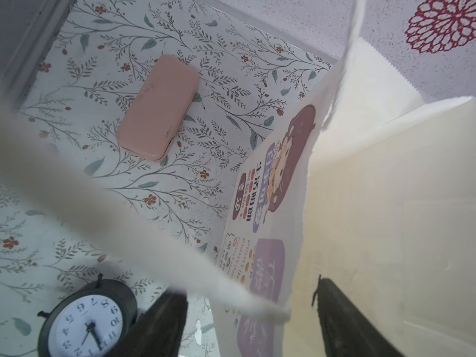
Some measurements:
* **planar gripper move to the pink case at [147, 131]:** 6.2 inches to the left / 0.4 inches up
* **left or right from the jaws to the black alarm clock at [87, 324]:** left
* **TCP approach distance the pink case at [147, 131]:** 9.3 inches
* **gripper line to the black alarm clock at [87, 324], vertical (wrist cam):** 6.4 inches down
